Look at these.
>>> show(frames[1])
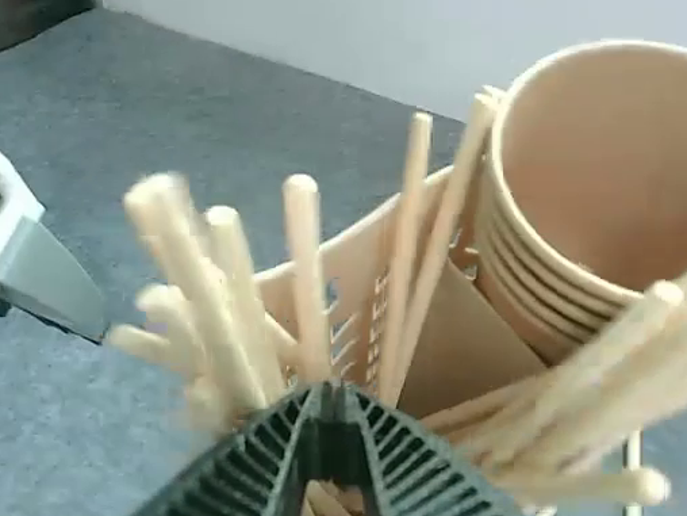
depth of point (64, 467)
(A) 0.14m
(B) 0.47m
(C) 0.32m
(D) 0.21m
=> (C)
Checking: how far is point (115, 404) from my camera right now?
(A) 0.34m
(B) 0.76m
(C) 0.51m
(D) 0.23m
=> (A)
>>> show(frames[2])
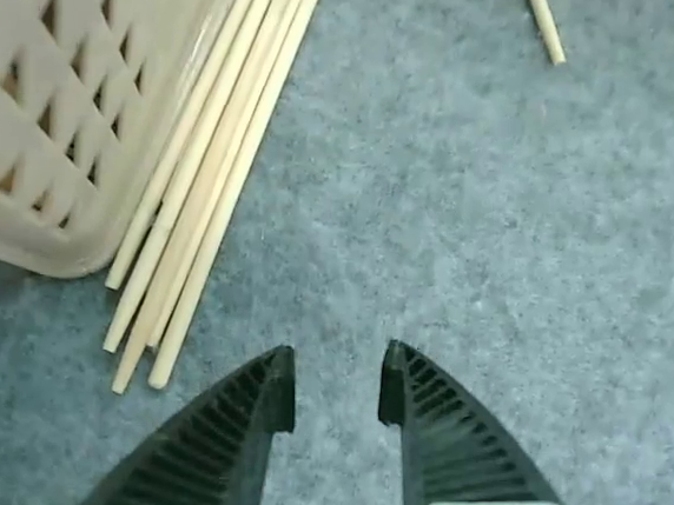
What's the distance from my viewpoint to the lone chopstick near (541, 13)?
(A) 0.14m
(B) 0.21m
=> (B)
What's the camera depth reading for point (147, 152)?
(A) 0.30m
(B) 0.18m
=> (B)
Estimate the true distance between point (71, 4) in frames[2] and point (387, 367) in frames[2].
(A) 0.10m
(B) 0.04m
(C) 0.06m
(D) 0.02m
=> (A)
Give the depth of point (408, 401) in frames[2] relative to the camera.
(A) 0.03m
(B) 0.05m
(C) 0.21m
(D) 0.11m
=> (D)
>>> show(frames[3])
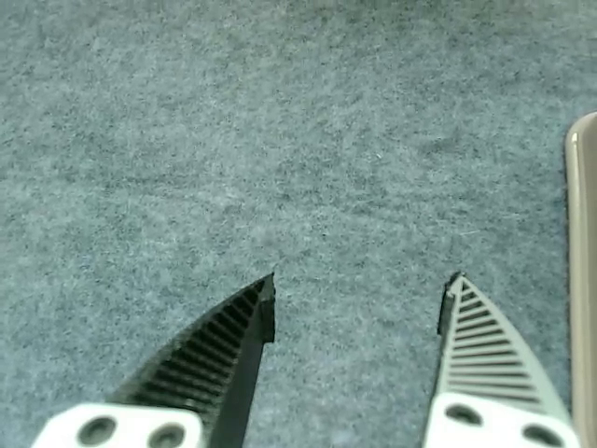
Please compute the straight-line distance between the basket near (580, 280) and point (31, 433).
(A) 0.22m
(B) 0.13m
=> (A)
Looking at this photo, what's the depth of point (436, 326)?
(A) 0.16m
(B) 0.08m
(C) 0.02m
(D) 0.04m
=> (A)
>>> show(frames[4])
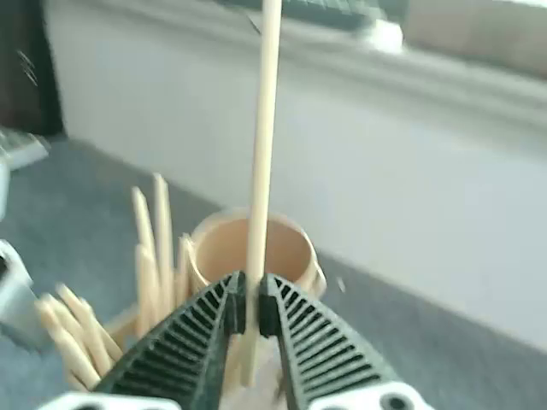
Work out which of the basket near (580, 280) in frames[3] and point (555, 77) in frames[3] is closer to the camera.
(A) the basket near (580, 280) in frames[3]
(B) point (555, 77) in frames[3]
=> (A)
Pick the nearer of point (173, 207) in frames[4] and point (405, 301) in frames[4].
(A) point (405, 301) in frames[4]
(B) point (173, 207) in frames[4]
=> (A)
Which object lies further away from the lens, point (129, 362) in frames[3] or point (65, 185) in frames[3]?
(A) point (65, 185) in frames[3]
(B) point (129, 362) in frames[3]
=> (A)
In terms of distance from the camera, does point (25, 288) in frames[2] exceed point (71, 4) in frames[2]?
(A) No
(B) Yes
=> (B)
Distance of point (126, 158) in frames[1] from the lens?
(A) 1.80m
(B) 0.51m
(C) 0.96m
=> (B)
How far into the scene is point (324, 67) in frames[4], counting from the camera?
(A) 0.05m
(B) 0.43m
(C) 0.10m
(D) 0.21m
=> (B)
